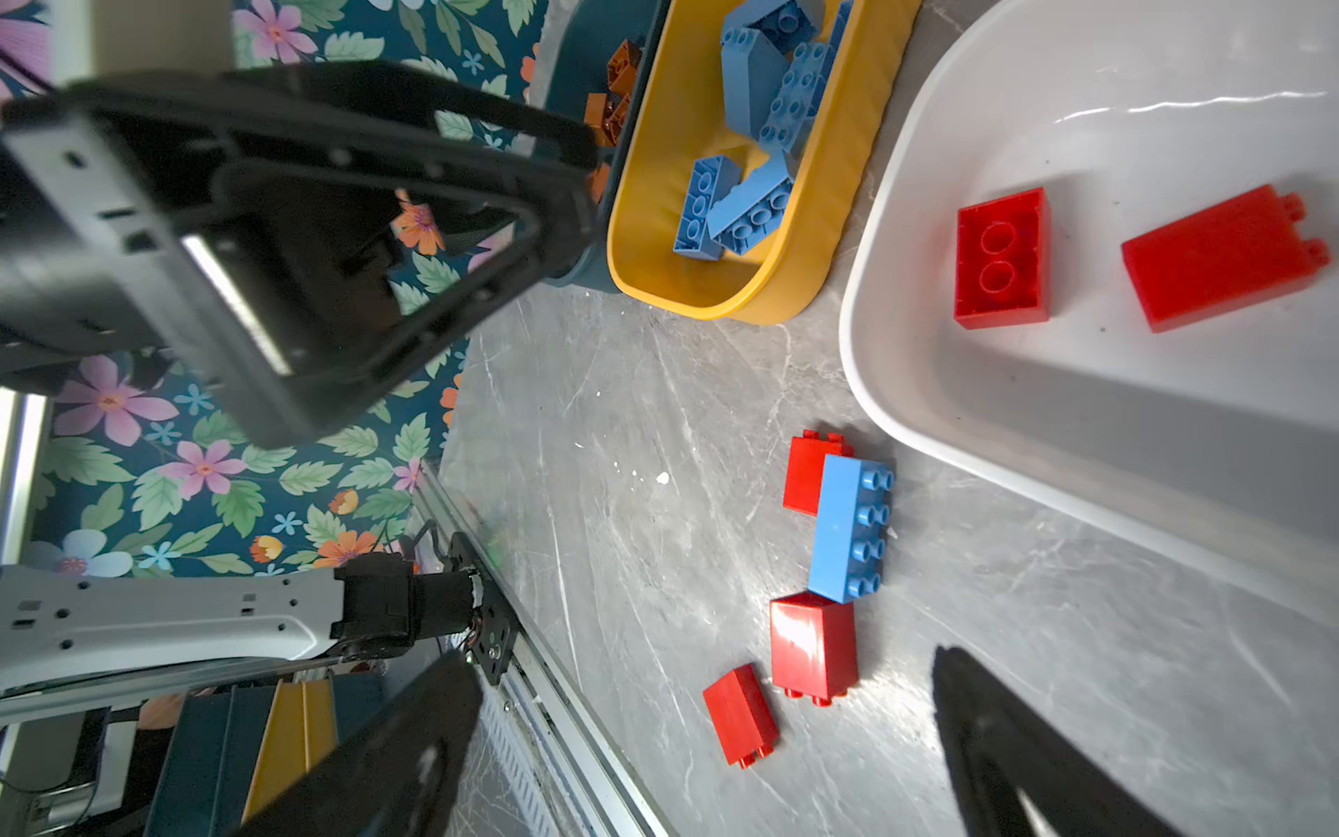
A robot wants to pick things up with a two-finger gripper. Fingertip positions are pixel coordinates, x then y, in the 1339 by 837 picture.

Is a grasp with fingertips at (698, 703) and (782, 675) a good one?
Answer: Yes

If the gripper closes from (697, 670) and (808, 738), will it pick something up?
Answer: Yes

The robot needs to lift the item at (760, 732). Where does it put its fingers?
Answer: [[705, 649], [797, 792]]

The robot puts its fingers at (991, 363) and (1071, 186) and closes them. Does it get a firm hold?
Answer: Yes

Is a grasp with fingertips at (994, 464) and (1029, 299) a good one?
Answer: No

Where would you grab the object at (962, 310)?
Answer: [[990, 363], [1058, 183]]

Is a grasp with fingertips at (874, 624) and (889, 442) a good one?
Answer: No

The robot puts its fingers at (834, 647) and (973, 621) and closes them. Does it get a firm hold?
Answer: No

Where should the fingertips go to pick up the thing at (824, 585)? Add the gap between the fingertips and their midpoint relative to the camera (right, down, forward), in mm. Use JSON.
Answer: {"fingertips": [[803, 549], [923, 504]], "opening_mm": 69, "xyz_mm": [87, 58, 242]}

